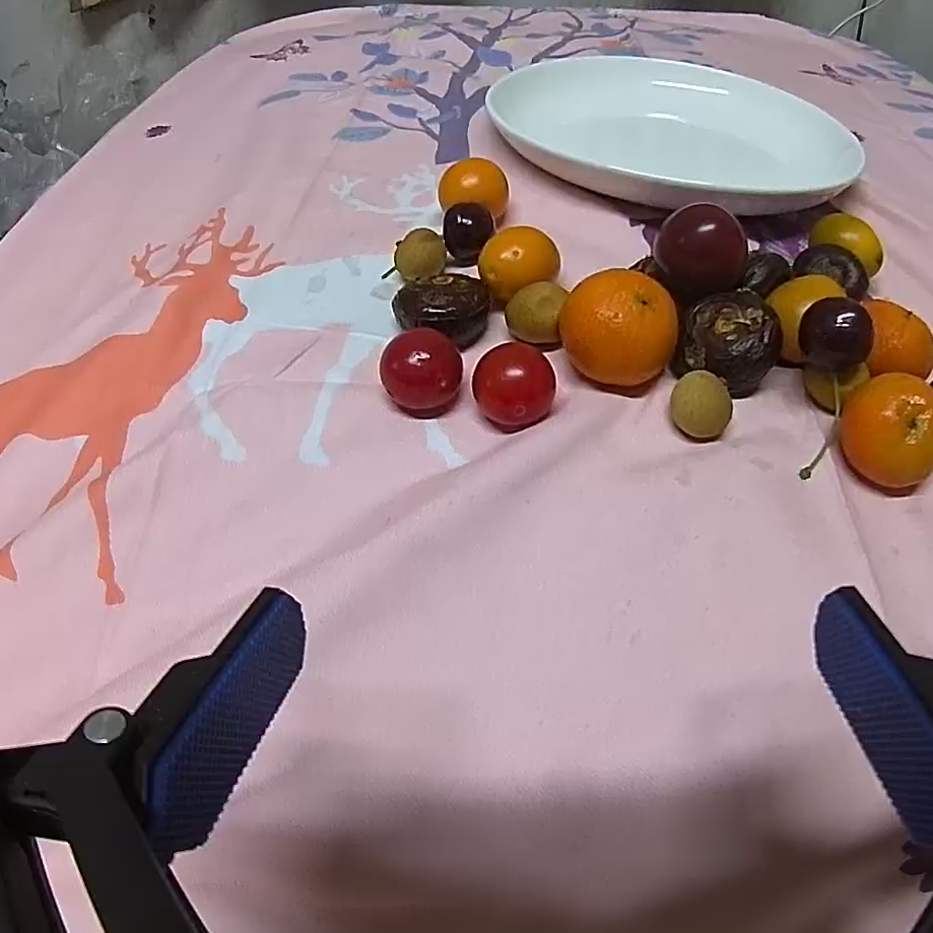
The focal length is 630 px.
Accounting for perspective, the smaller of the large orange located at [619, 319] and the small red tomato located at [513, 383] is the small red tomato.
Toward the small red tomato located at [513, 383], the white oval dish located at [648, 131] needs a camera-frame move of 8.1 centimeters left, 19.5 centimeters down and 19.6 centimeters back.
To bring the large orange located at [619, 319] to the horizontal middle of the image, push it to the left.
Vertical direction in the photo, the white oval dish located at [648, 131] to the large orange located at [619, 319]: down.
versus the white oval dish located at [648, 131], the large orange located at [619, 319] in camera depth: closer
